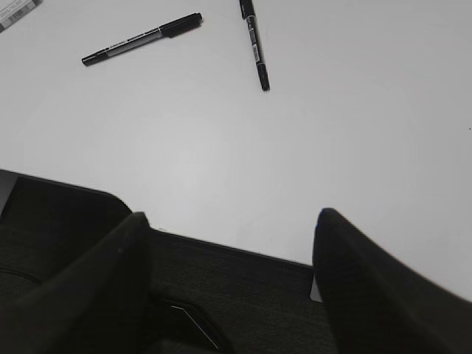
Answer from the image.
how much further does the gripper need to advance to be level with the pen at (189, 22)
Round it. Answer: The pen at (189, 22): 33 cm.
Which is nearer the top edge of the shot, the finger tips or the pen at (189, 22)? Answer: The pen at (189, 22) is closer to the top edge than the finger tips.
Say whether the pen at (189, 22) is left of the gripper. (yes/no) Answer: yes
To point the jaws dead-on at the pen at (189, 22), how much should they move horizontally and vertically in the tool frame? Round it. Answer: You'd move 4 cm left and 5 cm up.
